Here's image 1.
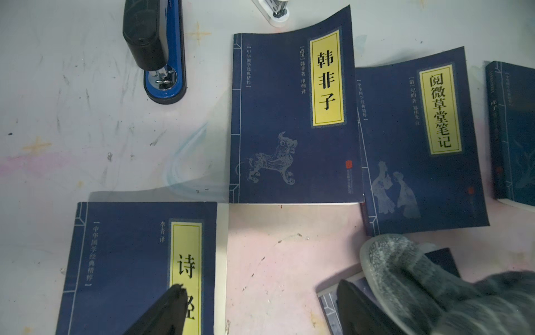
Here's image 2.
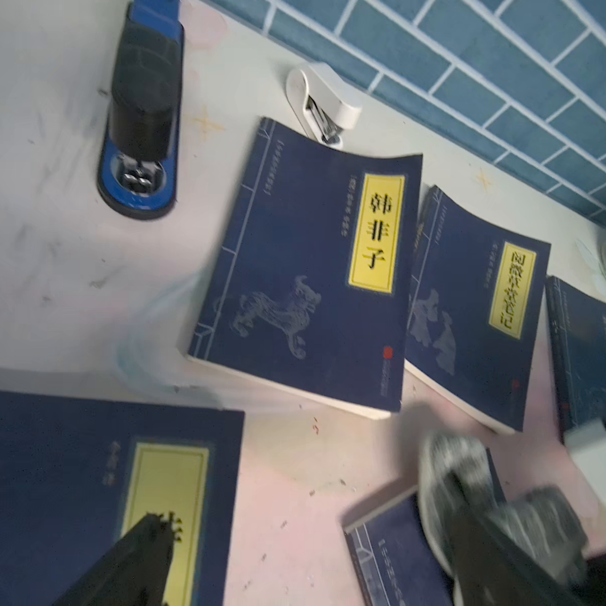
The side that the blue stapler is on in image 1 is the left.
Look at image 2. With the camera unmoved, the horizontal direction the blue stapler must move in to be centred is right.
